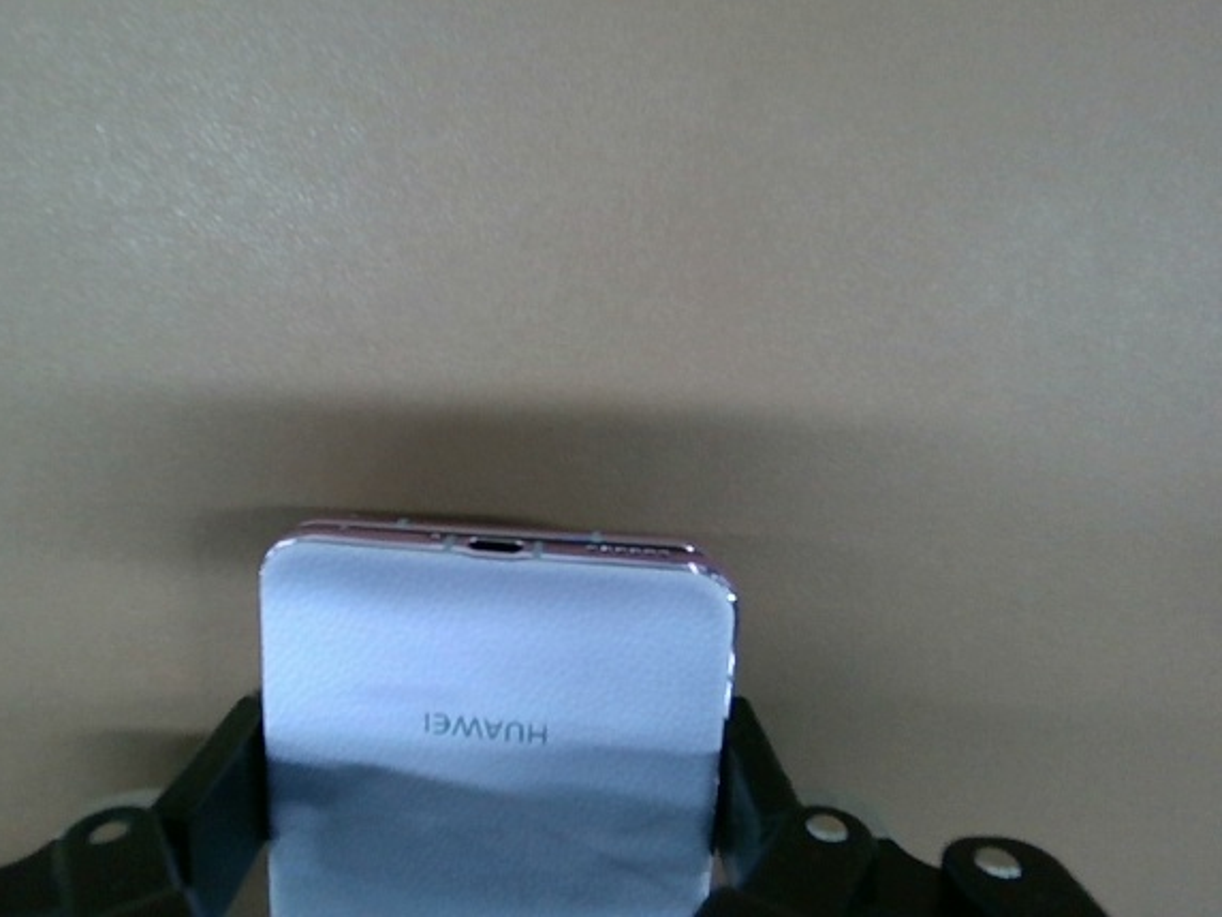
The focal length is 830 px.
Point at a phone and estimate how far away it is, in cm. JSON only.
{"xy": [498, 702], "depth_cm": 13.1}
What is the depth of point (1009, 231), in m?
0.159
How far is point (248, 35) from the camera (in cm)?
13.7
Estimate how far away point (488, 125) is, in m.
0.144
